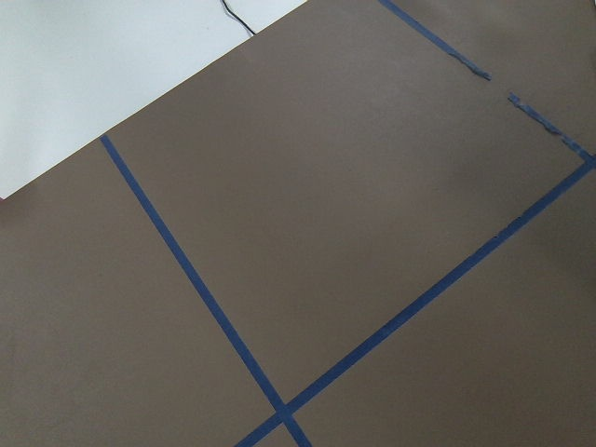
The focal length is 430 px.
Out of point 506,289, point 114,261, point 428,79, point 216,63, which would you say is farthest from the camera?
point 216,63

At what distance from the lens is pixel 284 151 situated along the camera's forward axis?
50.4 cm

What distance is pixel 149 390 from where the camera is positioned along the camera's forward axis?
0.417 meters

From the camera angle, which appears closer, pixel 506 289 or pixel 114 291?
pixel 506 289

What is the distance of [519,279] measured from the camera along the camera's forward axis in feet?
1.355

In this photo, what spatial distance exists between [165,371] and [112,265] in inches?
5.25

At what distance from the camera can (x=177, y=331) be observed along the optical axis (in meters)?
0.436

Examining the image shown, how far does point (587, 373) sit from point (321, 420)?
235mm

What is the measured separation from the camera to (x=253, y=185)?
49.1 centimetres

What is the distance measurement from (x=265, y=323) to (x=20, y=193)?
35.1cm

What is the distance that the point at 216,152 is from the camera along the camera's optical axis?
1.690 ft

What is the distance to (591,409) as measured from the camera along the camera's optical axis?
0.363 m

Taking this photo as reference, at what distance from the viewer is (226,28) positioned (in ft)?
2.421

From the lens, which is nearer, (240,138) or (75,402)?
(75,402)

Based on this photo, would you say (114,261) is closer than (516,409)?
No

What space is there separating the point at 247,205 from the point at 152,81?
14.28 inches

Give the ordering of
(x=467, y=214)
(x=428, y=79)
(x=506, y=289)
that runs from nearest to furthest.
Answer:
1. (x=506, y=289)
2. (x=467, y=214)
3. (x=428, y=79)

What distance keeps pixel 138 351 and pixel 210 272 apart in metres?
0.105

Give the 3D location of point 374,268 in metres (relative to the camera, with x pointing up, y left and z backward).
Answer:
(-0.043, -0.077, -0.435)

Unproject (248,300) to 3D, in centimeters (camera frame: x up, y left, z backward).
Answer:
(-7.6, 5.1, -44.0)

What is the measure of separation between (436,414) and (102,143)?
0.482 m

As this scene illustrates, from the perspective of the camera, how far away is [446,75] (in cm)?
51.5

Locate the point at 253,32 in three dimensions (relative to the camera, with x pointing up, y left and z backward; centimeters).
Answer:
(32.5, 7.5, -72.5)
